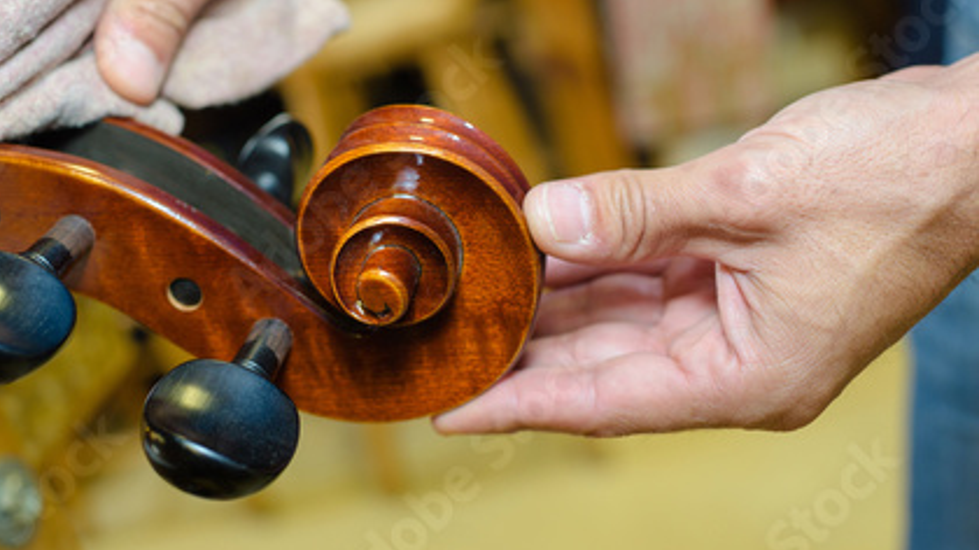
If I drew a straight line from the scroll volute at (418, 224) to the folded cloth at (40, 43), how long would it be? [cm] No need to be exact.

I'd say 13 cm.

Looking at the picture, what's the actual width of the scroll volute at (418, 224)? [cm] No need to be exact.

That'd be about 6 cm.

How far from the camera would you say the scroll volute at (418, 224) is? [cm] No need to be exact.

I'd estimate 40 cm.

distance from camera to the folded cloth at (40, 43)? [cm] No need to be exact.

Approximately 45 cm.

